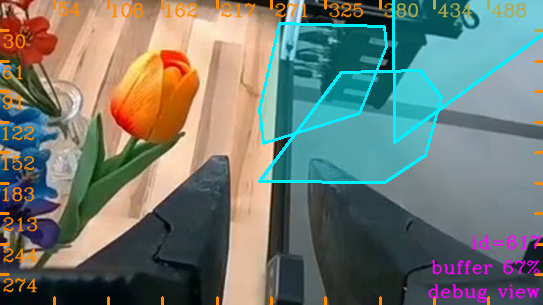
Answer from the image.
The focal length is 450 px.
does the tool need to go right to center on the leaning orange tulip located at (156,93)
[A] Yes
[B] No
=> [B] No
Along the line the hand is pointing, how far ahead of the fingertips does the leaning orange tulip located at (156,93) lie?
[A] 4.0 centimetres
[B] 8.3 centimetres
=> [B] 8.3 centimetres
